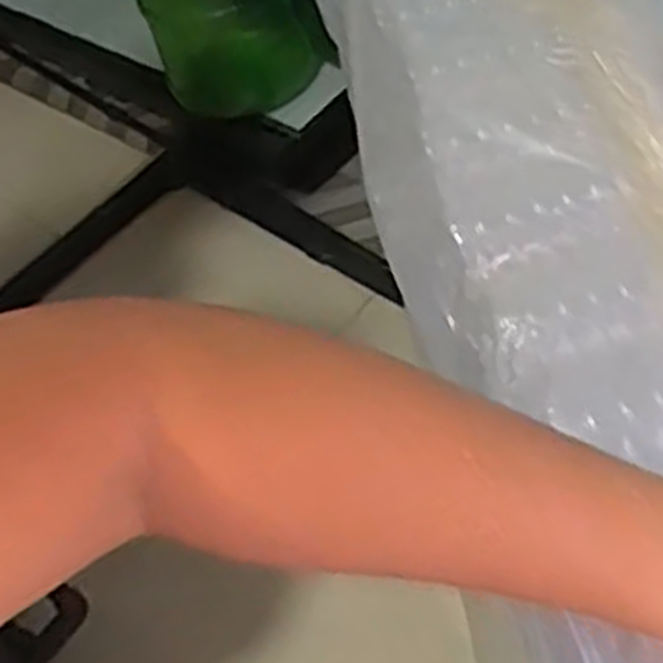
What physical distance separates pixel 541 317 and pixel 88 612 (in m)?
0.962

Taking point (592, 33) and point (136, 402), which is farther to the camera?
point (592, 33)

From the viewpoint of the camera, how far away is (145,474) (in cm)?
31.7

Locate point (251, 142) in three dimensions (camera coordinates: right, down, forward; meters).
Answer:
(-0.146, -0.347, 1.946)

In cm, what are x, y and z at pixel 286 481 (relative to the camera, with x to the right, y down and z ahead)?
(-1.3, 4.5, 33.5)

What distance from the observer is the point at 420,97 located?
57.4 centimetres

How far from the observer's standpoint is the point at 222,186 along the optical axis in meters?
1.987

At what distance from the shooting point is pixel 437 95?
572 millimetres

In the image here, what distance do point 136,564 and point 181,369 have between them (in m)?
1.040

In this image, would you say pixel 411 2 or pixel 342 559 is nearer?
pixel 342 559

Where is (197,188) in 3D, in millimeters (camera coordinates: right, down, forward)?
(-247, -269, 1994)

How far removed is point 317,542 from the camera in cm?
34.3

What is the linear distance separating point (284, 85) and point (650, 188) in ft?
4.785

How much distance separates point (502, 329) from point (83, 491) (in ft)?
0.763

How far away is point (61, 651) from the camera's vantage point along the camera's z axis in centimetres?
129.3

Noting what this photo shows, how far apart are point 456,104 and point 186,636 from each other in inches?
37.02

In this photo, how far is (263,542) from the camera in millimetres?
341

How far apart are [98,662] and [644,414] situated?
1004mm

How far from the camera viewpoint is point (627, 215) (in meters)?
0.500

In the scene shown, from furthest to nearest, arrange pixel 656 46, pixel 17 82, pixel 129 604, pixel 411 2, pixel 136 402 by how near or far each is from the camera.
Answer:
pixel 17 82 > pixel 129 604 > pixel 411 2 > pixel 656 46 > pixel 136 402

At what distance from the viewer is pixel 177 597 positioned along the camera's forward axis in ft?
4.389

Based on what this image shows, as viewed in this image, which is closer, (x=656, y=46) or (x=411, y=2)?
(x=656, y=46)

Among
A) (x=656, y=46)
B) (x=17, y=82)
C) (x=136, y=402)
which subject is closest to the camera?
(x=136, y=402)
